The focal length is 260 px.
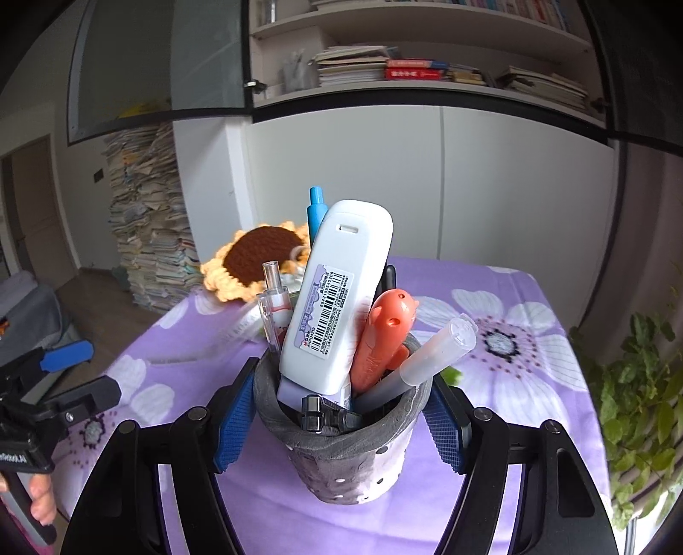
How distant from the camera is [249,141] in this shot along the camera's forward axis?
625 mm

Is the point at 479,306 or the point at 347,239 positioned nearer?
the point at 347,239

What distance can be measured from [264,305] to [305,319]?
2.2 cm

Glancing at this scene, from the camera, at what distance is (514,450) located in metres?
0.06

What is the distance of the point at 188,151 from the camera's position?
2.029 feet

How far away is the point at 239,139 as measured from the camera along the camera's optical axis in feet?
2.01

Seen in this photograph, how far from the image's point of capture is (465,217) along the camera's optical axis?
1.901 feet

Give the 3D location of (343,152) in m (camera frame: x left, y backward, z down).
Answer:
(-0.011, -0.581, -0.342)

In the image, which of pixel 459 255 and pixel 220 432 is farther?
pixel 459 255

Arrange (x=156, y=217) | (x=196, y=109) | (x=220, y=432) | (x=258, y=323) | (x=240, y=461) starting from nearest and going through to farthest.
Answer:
(x=220, y=432) → (x=240, y=461) → (x=258, y=323) → (x=196, y=109) → (x=156, y=217)

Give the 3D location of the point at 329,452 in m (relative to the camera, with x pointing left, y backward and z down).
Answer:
(0.003, -0.075, 0.052)

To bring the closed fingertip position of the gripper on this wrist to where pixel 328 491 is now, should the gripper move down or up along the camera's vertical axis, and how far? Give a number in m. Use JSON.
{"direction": "down", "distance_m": 0.054}

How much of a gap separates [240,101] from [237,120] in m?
0.06

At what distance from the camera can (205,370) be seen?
26.0cm

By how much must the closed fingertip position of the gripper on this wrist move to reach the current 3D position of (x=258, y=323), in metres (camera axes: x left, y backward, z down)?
(0.086, -0.140, -0.003)

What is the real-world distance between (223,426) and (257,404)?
0.073ft

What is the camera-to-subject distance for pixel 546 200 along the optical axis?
47.8 centimetres

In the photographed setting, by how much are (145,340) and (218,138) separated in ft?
1.85

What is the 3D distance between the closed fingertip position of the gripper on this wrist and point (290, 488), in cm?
11.6

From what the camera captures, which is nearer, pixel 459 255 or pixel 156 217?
pixel 459 255

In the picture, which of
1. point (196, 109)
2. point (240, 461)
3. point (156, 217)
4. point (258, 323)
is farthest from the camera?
point (156, 217)

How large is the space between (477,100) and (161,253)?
1.33 m

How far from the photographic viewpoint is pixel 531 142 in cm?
42.1

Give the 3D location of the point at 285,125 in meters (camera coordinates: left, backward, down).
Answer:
(0.140, -0.578, -0.434)

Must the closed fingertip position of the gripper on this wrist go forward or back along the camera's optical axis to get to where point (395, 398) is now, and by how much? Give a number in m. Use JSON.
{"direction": "back", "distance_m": 0.041}

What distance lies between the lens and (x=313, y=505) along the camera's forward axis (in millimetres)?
140

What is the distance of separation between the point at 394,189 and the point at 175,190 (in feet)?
2.63
